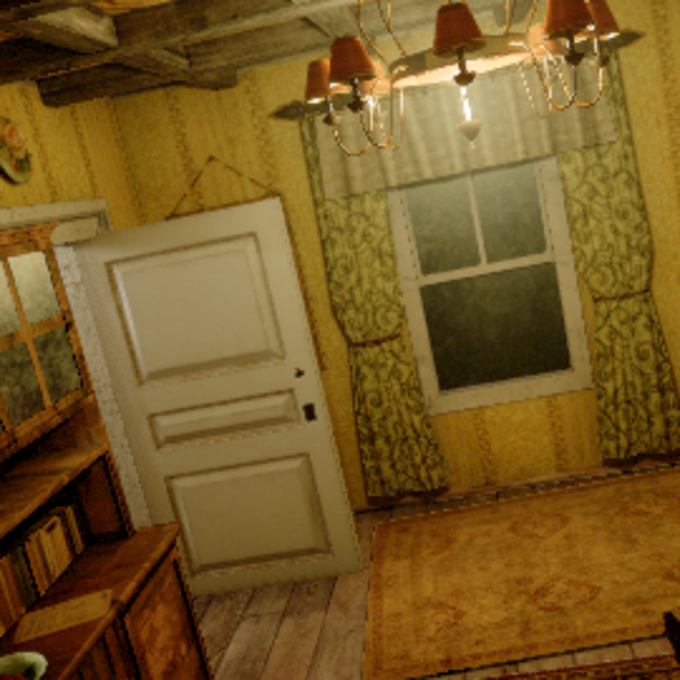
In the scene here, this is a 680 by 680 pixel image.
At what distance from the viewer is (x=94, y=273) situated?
4.33 meters

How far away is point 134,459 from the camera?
4536 mm

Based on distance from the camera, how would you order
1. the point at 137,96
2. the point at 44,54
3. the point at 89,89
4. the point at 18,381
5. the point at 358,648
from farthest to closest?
the point at 137,96, the point at 89,89, the point at 358,648, the point at 44,54, the point at 18,381

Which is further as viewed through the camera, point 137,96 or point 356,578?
point 137,96

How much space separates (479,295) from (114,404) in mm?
2256

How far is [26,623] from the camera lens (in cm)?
272

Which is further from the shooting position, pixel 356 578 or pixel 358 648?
pixel 356 578

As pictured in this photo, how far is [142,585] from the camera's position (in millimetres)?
2954

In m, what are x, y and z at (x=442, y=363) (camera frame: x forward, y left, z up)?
(5.14, -0.67, -0.15)

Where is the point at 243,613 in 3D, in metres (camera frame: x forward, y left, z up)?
(4.42, 0.51, -1.48)

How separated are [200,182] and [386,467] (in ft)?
6.95

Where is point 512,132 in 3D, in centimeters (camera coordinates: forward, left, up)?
(452, -100, 118)

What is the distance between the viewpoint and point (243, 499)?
4.50 meters

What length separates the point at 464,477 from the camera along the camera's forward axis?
519 cm

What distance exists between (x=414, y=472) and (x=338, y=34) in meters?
2.68

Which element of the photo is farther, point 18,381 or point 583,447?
point 583,447

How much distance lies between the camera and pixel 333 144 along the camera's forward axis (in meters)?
4.69

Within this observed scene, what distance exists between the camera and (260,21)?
125 inches

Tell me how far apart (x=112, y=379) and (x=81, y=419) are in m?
1.30

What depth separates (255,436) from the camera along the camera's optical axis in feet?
14.5

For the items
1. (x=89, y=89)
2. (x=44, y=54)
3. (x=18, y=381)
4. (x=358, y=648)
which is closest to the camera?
(x=18, y=381)

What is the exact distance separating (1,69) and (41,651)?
2.19 m

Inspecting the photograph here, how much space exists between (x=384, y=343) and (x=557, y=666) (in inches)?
87.2
